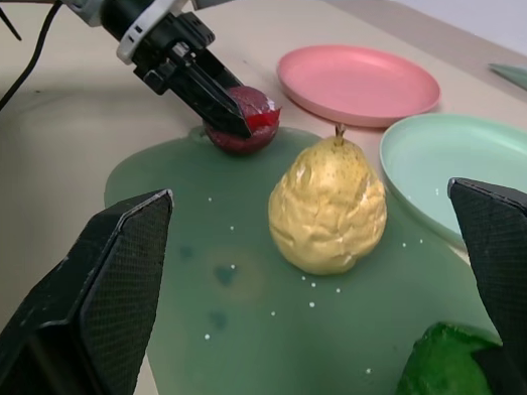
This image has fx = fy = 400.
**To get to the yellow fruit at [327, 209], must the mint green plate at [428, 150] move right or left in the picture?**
left

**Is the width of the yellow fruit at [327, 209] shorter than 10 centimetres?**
Yep

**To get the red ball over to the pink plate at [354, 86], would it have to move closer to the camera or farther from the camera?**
farther

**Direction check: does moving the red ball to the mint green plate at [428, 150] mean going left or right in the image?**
right

